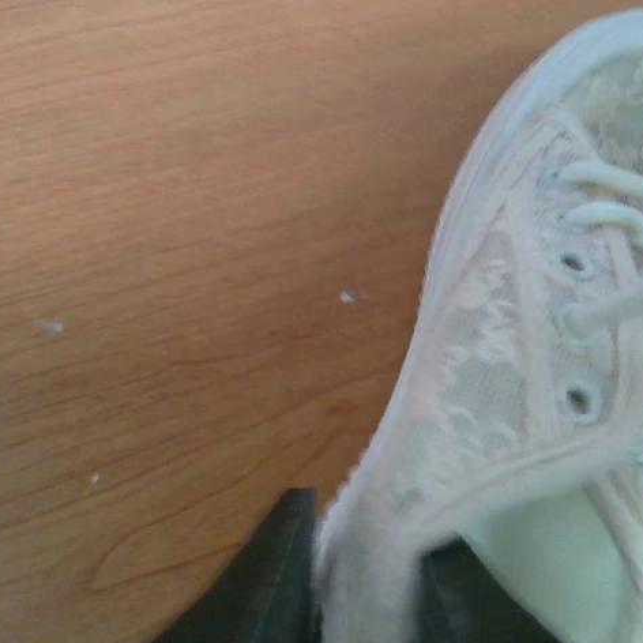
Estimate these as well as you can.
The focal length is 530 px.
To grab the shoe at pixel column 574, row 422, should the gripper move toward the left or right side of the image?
Right.
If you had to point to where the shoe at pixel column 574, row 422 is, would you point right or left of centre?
Right.
